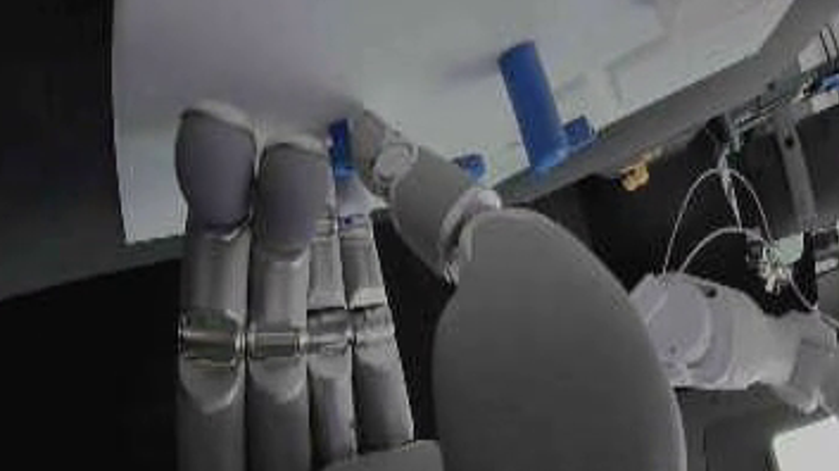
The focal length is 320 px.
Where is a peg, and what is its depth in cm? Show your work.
Pixel: (533, 84)
Opposite edges: (514, 47), (552, 165)
Span in pixels = sqrt((552 - 514)^2 + (165 - 47)^2) = 124 px
Real span ≈ 4.3 cm
Distance = focal length * real span / span in pixels = 320 * 4.3 / 124 = 11.1 cm
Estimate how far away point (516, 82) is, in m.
0.11
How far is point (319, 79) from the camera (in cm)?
10.6
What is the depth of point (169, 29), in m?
0.06
